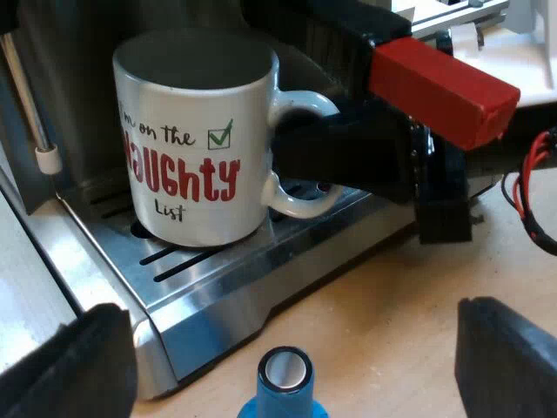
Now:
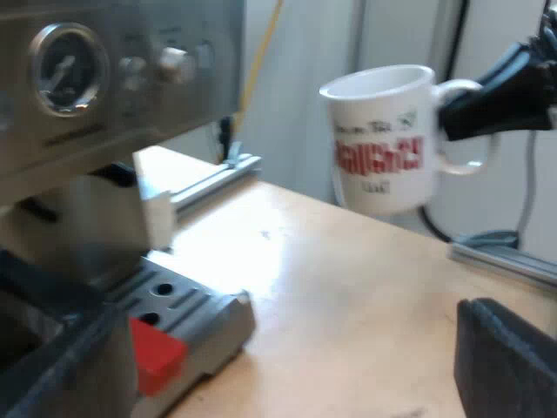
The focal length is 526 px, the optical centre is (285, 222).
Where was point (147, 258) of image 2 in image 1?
hidden
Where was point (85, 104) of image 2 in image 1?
out of view
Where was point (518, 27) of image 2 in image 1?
out of view
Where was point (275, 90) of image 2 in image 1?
out of view
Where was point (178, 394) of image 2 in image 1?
[404, 221]
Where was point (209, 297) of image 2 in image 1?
hidden
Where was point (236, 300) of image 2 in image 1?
hidden
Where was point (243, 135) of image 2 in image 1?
out of view
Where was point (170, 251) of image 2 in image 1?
hidden
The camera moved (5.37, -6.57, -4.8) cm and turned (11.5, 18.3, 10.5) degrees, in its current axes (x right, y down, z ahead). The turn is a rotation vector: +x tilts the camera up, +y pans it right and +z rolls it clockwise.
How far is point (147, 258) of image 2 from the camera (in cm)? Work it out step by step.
In image 1: hidden, so can't triangulate
Depth ~ 52.6 cm
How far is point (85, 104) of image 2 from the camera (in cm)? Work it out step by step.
In image 1: out of view, so can't triangulate
Depth ~ 27.7 cm
